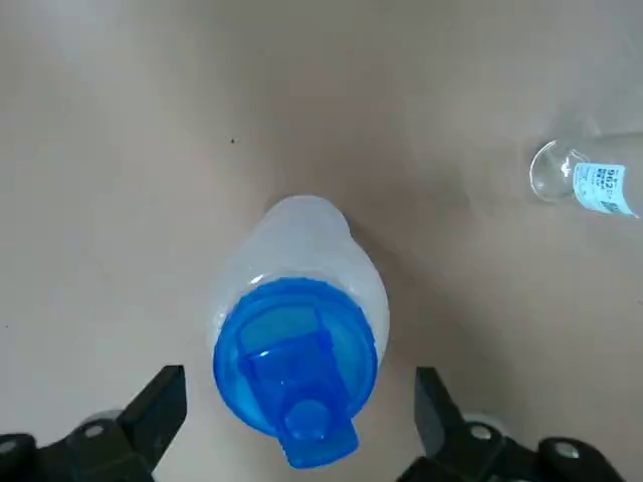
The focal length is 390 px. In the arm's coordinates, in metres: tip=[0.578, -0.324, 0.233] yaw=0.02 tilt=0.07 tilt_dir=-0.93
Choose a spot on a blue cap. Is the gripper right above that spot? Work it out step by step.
Blue cap: pixel (293, 365)
Where the gripper would land: (302, 372)
Gap right in the image ≈ -0.002 m
Gap up in the image ≈ 0.013 m
Image right, in the arm's axes = (cos(yaw), sin(yaw)) = (cos(0.02), sin(0.02)) = (1.000, 0.020)
Image up, in the arm's axes = (-sin(yaw), cos(yaw)) = (-0.020, 1.000)
Move = gap right * image right + gap up * image up = -0.002 * (1.000, 0.020) + 0.013 * (-0.020, 1.000) = (-0.002, 0.013) m
Target = tip + move = (0.578, -0.324) + (-0.002, 0.013) = (0.576, -0.311) m
Distance to move = sqrt((-0.002)^2 + 0.013^2) = 0.013 m
Lined up (within 0.02 m)? 0.013 < 0.02, so yes
